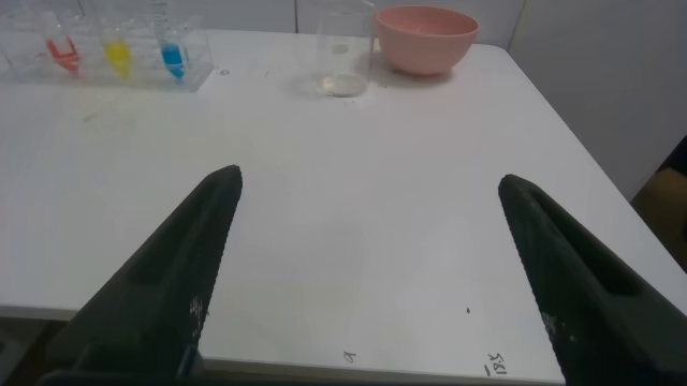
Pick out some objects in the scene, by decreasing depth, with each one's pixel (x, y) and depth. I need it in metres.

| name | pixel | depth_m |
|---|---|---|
| clear test tube rack | [26, 57] | 0.516 |
| clear glass beaker | [345, 27] | 0.459 |
| plastic test tube | [59, 44] | 0.454 |
| pink bowl | [418, 40] | 0.452 |
| plastic test tube | [118, 55] | 0.442 |
| plastic test tube | [172, 55] | 0.439 |

